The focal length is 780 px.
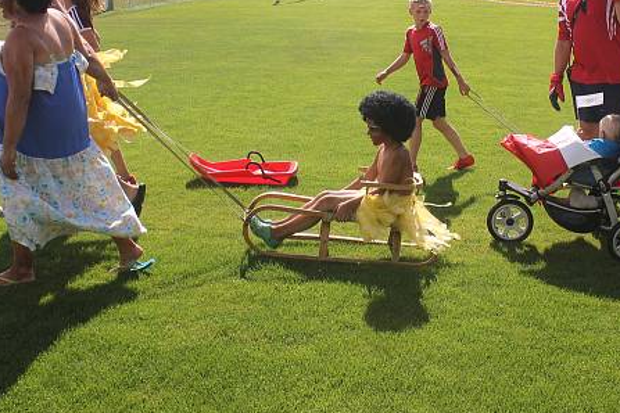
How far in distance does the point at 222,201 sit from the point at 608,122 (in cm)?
326

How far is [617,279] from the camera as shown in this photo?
5254mm

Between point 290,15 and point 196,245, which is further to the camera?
point 290,15

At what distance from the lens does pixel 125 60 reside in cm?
1606

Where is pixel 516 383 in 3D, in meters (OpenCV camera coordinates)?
(1.05, 0.89, 3.97)

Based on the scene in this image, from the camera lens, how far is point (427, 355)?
425 centimetres

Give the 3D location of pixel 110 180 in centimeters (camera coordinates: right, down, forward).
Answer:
(-126, -17, 503)

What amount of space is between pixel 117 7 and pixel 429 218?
28.1 m

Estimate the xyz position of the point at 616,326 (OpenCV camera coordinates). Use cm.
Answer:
(180, 70, 456)

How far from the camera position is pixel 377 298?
494 cm

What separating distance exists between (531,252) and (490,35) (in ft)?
55.2

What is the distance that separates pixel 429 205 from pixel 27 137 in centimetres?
347

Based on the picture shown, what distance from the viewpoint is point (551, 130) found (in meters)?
9.74

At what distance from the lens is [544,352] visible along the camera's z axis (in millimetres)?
4269

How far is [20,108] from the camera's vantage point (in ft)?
14.6

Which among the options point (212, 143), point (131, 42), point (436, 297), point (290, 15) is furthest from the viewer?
point (290, 15)

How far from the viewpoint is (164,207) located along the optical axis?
6812 millimetres

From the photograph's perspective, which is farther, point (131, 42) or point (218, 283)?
point (131, 42)

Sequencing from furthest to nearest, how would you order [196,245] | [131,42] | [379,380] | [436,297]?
[131,42] → [196,245] → [436,297] → [379,380]

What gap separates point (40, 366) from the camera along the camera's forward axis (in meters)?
4.17

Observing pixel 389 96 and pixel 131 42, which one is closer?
pixel 389 96

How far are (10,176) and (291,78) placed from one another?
30.1ft

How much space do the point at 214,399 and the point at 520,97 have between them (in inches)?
367
